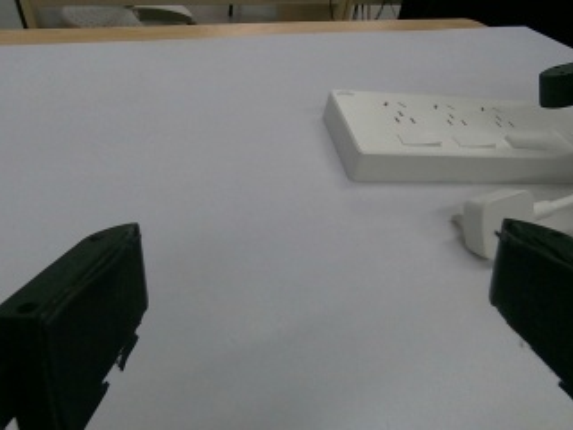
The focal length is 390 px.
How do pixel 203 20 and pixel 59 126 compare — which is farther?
pixel 203 20

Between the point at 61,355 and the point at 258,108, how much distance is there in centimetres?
28.5

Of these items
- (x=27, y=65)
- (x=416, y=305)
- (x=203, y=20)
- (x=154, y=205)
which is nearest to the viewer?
(x=416, y=305)

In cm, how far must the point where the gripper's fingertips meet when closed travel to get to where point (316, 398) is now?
8.3

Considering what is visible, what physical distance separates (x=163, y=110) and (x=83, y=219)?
125 millimetres

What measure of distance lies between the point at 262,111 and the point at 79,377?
0.911 feet

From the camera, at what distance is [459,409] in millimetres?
166

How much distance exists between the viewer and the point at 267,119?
1.025ft

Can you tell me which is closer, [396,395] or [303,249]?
[396,395]

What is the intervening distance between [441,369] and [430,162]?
143mm

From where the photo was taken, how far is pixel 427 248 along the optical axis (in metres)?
0.23

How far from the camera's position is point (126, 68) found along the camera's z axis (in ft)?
1.11

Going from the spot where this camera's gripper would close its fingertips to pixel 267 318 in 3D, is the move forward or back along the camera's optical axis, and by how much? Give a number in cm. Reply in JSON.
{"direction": "forward", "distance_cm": 7.0}

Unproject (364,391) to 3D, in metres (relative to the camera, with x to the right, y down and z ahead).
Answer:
(0.033, 0.075, 0.166)

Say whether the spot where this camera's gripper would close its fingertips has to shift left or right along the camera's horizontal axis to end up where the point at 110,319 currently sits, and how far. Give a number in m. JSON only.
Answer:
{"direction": "left", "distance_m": 0.041}

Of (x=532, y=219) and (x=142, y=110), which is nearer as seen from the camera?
(x=532, y=219)

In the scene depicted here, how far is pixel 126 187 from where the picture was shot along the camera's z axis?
233mm

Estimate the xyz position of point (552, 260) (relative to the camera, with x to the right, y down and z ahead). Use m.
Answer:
(0.050, 0.009, 0.074)

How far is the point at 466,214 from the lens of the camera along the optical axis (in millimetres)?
228

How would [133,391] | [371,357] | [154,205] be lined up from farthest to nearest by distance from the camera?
[154,205] → [371,357] → [133,391]

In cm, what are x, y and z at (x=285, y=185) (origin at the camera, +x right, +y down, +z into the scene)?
(-0.1, -1.9, 25.6)

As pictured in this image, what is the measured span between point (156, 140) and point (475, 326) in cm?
22.8

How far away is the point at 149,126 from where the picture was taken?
28.2 cm

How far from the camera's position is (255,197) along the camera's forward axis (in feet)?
0.80

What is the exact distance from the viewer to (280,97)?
0.34 metres

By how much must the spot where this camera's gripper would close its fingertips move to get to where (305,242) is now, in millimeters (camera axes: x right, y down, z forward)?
(4, 8, 108)

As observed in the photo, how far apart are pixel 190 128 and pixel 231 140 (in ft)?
0.11
